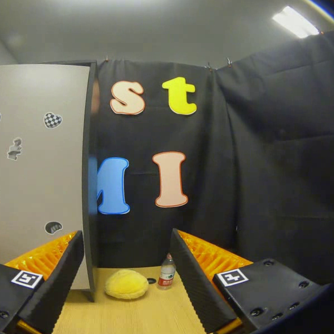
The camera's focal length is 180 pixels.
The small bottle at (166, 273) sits 54.5 centimeters from the camera.
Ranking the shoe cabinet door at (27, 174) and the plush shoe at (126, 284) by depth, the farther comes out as the plush shoe.
